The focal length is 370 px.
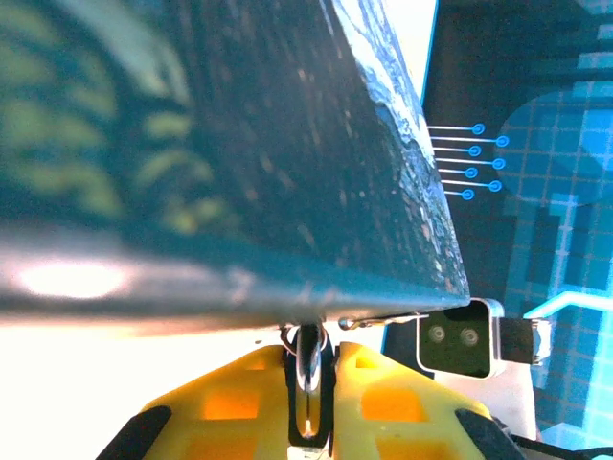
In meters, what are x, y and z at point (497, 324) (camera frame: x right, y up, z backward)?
(0.103, -0.051, -0.200)

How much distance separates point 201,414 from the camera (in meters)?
0.062

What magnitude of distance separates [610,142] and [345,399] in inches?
26.26

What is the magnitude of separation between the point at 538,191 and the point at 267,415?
25.34 inches

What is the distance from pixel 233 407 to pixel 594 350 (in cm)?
65.0

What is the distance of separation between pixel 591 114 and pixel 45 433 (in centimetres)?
71.4

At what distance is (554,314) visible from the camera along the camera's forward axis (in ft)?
1.835

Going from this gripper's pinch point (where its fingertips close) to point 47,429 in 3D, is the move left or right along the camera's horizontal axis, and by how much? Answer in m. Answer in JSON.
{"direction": "left", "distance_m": 0.093}

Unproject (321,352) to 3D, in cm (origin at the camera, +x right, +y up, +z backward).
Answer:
(0.3, -2.4, -7.3)

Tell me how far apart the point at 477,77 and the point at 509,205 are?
22.6 cm

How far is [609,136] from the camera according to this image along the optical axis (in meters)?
0.542

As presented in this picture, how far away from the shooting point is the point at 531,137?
588mm

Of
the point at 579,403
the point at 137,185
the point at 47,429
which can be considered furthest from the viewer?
the point at 579,403

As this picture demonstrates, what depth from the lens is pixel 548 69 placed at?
22.92 inches

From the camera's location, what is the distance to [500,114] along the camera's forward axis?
610mm

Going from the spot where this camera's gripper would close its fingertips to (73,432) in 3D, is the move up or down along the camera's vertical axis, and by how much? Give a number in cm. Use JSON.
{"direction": "down", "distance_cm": 4.3}

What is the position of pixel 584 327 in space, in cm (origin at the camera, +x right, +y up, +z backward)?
(40.8, -14.3, -54.1)

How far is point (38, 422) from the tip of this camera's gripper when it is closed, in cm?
10.5

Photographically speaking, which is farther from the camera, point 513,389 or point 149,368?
point 513,389

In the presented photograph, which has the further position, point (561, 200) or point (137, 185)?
point (561, 200)

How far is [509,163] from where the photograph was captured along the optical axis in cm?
60.0

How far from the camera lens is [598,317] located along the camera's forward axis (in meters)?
0.535

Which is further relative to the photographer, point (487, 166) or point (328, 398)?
point (487, 166)

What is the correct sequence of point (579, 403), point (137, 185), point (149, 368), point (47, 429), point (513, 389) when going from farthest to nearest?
point (579, 403), point (513, 389), point (149, 368), point (47, 429), point (137, 185)

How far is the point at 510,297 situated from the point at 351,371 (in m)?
0.607

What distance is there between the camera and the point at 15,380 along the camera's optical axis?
11.9 cm

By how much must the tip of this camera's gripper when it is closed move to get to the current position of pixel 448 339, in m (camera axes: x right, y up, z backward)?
(0.078, -0.027, -0.115)
